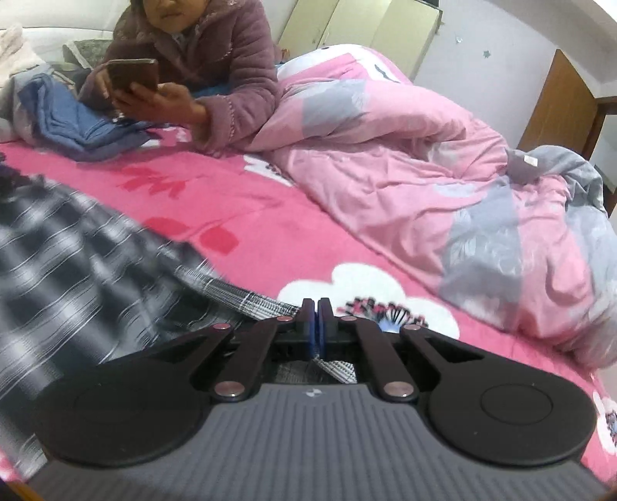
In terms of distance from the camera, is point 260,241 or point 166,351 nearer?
point 166,351

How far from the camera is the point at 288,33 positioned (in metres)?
1.87

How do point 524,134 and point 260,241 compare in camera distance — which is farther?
point 524,134

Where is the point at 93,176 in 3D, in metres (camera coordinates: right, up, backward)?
(-0.347, 0.104, -0.341)

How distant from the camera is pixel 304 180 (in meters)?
0.58

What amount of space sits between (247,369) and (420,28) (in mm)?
2380

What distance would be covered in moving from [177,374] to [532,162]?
754 millimetres

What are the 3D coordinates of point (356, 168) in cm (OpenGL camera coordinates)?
(8.2, 14.9, -55.9)

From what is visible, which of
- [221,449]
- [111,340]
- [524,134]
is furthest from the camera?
[524,134]

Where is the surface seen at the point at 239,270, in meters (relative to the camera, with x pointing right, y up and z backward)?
(-0.085, -0.031, -0.314)

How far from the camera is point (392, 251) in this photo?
453mm

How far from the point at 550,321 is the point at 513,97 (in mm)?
2311

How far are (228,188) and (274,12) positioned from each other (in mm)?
2040

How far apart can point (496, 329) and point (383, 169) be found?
37.1 cm

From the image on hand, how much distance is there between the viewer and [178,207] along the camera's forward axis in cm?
37.0

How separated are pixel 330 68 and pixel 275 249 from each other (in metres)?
0.56

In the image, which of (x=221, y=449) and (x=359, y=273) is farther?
(x=359, y=273)

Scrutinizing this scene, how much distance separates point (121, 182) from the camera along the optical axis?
1.191ft

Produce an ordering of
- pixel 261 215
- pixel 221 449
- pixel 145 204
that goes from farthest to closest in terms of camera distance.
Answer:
pixel 261 215 > pixel 145 204 > pixel 221 449

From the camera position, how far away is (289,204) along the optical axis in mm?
500

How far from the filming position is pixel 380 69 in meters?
0.72

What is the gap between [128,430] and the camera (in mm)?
39

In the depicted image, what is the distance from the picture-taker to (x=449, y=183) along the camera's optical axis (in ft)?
1.85
